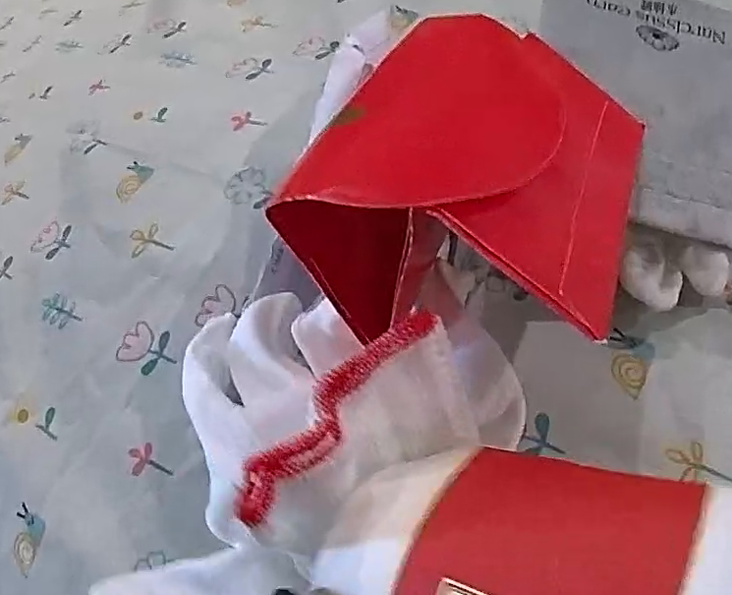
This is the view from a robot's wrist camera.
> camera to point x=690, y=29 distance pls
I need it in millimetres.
168 mm.
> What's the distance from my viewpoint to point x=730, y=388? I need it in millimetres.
154 mm.
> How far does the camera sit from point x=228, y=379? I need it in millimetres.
150 mm.
